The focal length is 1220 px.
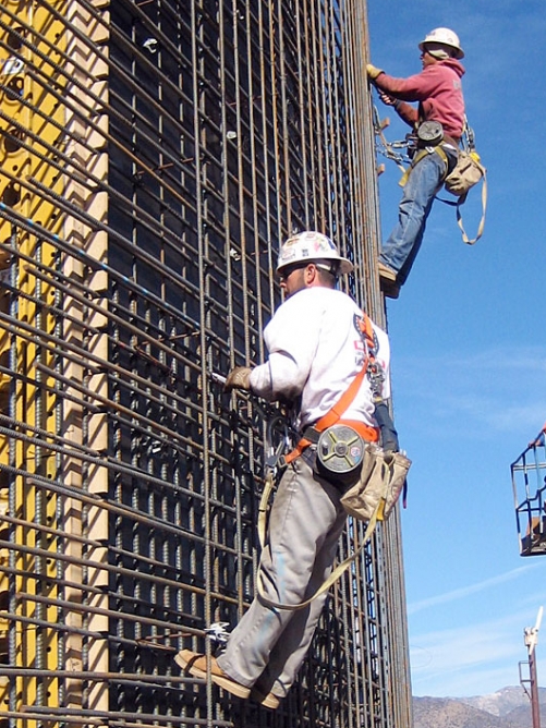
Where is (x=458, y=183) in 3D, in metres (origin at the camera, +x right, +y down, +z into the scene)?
(1.20, -1.16, 7.95)

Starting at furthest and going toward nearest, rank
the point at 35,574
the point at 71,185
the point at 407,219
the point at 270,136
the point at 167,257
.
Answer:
the point at 407,219 → the point at 270,136 → the point at 167,257 → the point at 71,185 → the point at 35,574

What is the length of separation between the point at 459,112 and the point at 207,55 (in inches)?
106

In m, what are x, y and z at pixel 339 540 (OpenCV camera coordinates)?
(0.28, 0.75, 5.15)

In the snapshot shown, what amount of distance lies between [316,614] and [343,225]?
340 centimetres

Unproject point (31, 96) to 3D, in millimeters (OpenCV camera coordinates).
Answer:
(-923, -1019, 4684)

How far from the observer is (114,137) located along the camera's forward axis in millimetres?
4714

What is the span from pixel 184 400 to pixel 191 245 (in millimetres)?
944

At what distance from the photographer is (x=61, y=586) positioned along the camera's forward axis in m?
3.89

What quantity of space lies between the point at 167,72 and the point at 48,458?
7.20 ft

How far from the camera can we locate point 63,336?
168 inches

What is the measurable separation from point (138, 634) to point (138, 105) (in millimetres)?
2419

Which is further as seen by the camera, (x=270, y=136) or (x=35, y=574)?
(x=270, y=136)

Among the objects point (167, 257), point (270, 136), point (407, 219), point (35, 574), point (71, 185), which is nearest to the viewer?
point (35, 574)

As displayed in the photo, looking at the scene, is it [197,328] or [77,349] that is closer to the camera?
[77,349]

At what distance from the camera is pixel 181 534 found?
451cm

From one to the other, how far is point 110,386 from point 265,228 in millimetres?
2504

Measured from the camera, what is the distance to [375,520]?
4755 mm

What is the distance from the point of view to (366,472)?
4.87 meters

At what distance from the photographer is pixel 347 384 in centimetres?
494

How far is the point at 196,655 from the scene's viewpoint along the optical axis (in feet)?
15.1

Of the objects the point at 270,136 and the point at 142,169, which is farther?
the point at 270,136

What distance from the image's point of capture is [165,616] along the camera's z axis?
4.71 metres
